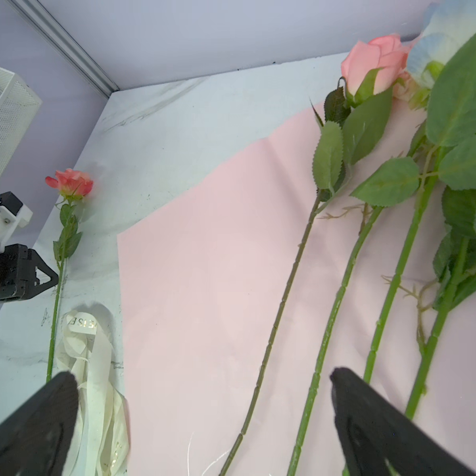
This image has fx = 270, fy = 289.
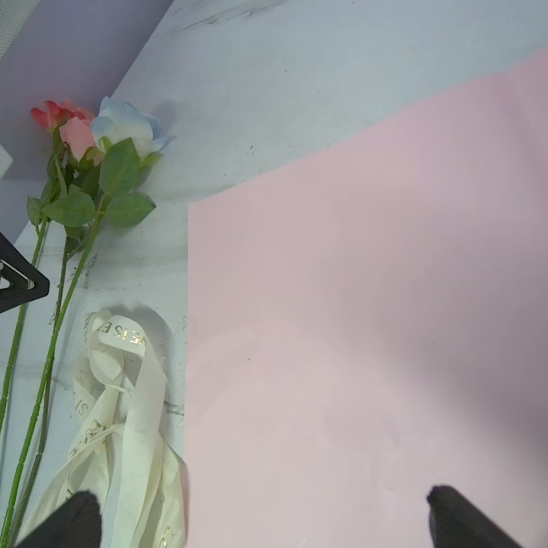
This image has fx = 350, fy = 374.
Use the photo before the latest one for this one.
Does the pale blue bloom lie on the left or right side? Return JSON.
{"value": "right"}

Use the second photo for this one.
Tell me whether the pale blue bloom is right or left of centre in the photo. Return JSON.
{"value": "left"}

